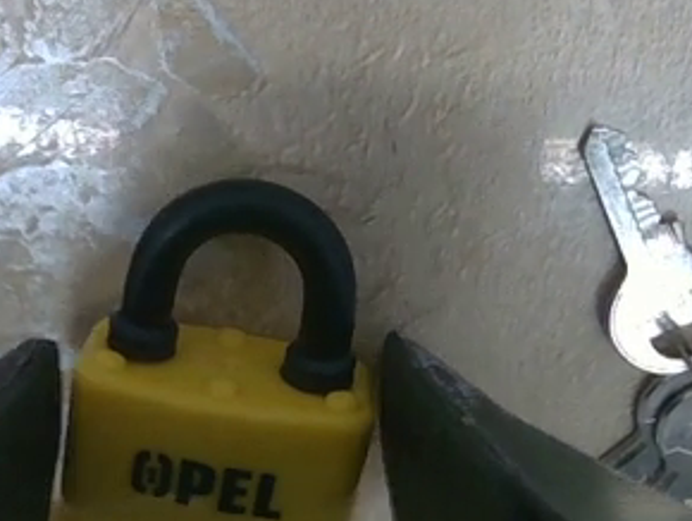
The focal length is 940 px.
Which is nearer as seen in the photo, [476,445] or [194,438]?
[476,445]

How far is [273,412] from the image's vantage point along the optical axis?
0.431 ft

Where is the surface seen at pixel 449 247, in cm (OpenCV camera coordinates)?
(1.5, -0.2, 14.5)

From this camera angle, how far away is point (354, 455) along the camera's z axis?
13.5 cm

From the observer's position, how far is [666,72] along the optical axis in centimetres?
13.3

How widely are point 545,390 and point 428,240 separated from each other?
1.29 inches

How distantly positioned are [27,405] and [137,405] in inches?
0.62

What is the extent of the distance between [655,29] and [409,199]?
0.132ft

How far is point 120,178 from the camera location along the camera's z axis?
0.142m

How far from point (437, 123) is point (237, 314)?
4.3 centimetres

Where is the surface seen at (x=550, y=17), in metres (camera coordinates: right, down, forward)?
(0.027, -0.033, 0.130)

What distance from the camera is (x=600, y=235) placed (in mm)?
144

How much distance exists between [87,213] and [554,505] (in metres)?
0.088

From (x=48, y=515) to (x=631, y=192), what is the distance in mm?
97

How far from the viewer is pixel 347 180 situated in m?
0.141

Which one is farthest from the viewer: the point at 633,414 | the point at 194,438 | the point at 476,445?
the point at 633,414

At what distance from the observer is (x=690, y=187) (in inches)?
5.52

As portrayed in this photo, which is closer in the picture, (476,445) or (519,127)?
(476,445)

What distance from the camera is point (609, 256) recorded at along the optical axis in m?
0.145

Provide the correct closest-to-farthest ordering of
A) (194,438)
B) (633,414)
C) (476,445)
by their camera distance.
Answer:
(476,445) → (194,438) → (633,414)

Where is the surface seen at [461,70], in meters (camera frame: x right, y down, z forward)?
(0.016, -0.026, 0.134)

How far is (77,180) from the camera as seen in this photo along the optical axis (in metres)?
0.142

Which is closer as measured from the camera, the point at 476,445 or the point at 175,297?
the point at 476,445
